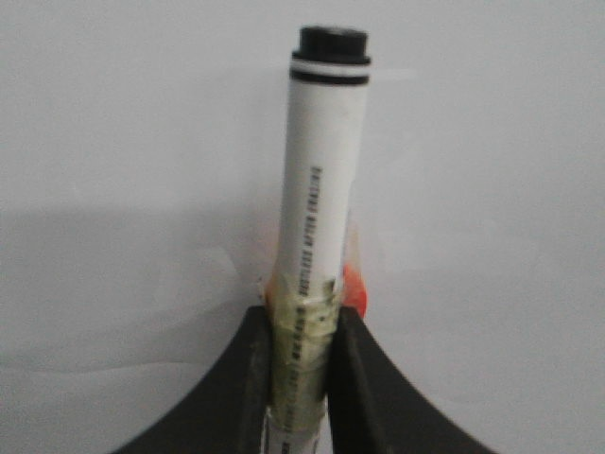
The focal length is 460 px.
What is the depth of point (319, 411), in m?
0.103
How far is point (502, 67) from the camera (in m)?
0.145
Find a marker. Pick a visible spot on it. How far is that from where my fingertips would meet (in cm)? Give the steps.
Where the fingertips would meet: pixel (301, 340), depth ≈ 11.6 cm
Marker: pixel (331, 61), depth ≈ 7.6 cm
Ahead = object depth - fingertip depth = 7.6 - 11.6 = -4.0 cm
Right of the fingertips ≈ 0.5 cm
Down from the fingertips ≈ -5.7 cm
Total distance = √(ahead² + right² + down²) = √((-4.0)² + 0.5² + (-5.7)²) = 7.0 cm
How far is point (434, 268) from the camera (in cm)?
16.3
